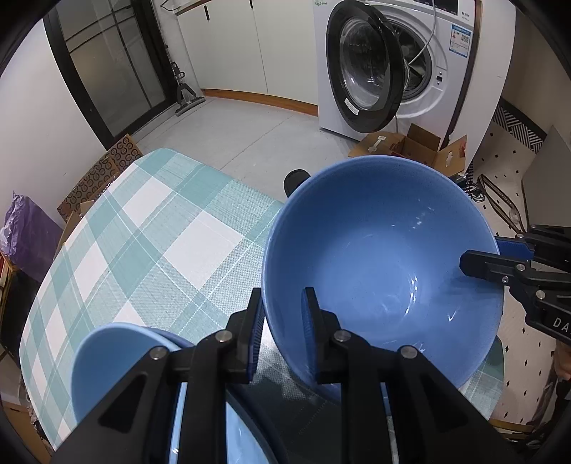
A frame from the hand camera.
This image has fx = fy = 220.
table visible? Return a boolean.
True
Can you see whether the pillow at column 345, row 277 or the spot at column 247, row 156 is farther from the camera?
Not in frame
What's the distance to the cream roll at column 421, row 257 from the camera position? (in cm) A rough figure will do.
Not in frame
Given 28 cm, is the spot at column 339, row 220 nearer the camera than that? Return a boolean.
True
